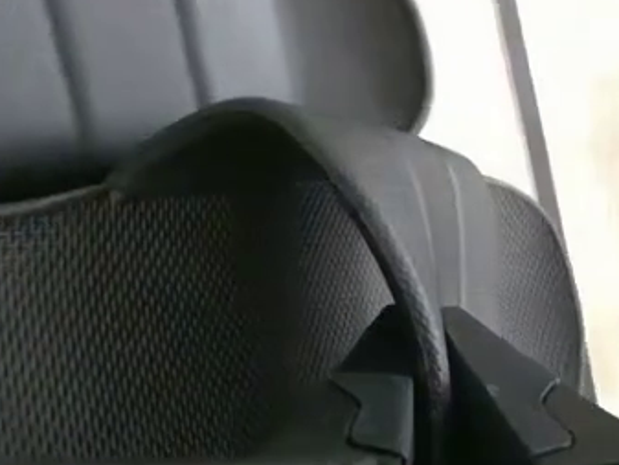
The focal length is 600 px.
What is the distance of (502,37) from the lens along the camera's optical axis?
1.602 meters

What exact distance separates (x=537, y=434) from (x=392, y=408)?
0.016 metres

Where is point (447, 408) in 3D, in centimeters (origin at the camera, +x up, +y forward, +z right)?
(-2.5, 8.3, 2.0)

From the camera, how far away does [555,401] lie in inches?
2.65

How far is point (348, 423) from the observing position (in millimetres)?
66

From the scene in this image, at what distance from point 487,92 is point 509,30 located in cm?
21.8

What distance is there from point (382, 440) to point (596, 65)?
6.537 feet

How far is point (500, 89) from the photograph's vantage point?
158.0 cm

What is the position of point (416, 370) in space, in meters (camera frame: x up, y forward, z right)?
(-0.019, 0.082, 0.015)

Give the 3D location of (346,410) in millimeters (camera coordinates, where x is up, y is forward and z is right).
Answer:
(-21, 69, 4)

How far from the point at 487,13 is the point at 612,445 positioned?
67.45 inches

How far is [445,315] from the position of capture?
98 mm

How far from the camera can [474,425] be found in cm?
7.5

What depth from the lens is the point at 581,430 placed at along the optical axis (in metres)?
0.061

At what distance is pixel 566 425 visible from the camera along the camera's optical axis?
0.062m

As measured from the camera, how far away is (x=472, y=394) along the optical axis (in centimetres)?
7.5
